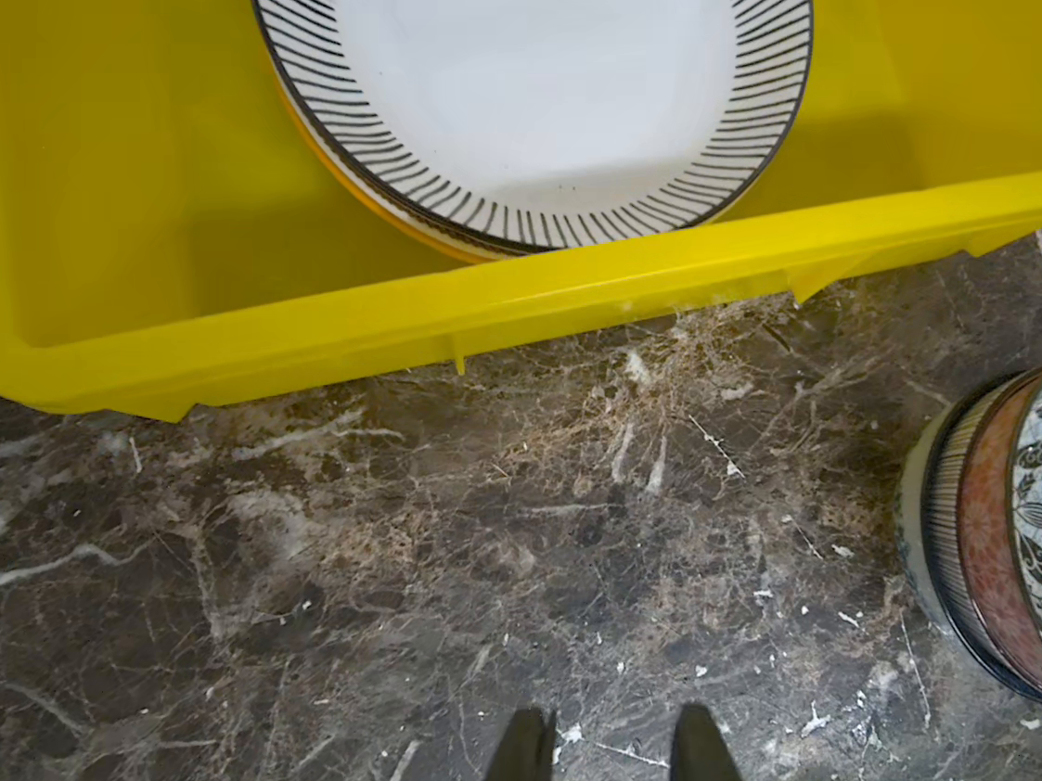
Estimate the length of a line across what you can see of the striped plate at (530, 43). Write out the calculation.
Physical size ≈ 19.1 cm
Edges: (268, 47), (811, 47)
Size in the image = 811 - 268 = 543 px
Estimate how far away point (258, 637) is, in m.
0.226
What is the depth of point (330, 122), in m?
0.201
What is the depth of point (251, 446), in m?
0.235
